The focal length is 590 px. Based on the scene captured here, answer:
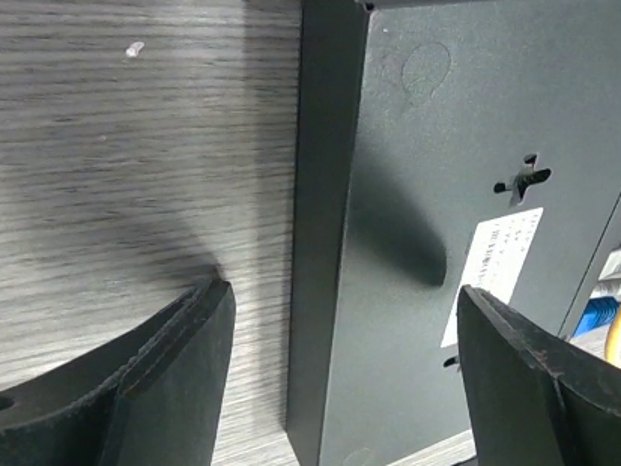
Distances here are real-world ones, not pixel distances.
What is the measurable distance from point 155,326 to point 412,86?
6.4cm

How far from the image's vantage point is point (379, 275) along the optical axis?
0.136 meters

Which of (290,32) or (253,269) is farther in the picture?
(253,269)

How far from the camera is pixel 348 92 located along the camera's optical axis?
106 mm

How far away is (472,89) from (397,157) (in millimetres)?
20

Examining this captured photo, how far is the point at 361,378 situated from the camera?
6.27 inches

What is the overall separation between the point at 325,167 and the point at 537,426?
64 millimetres

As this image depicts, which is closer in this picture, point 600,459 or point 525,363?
point 600,459

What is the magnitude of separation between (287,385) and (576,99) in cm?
12.0

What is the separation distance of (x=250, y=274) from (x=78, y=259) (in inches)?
1.66

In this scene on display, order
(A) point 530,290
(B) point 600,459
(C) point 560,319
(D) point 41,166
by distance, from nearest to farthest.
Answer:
1. (B) point 600,459
2. (D) point 41,166
3. (A) point 530,290
4. (C) point 560,319

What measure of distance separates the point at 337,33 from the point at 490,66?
31mm

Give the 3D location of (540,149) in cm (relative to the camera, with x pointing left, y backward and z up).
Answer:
(-5.3, -13.2, 1.9)

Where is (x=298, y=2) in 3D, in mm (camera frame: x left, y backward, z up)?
(2, -115, 45)

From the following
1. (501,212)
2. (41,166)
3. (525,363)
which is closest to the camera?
(525,363)

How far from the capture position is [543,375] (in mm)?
85

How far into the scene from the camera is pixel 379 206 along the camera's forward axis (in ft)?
0.400

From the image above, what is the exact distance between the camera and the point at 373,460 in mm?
192

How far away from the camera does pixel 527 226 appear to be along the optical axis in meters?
0.149

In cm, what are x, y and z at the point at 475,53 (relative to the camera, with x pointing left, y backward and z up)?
(-3.1, -10.7, 3.4)

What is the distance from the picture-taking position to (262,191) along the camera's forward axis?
0.459 feet

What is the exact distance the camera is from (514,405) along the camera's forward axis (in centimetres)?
9.6

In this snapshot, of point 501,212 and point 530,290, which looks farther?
point 530,290
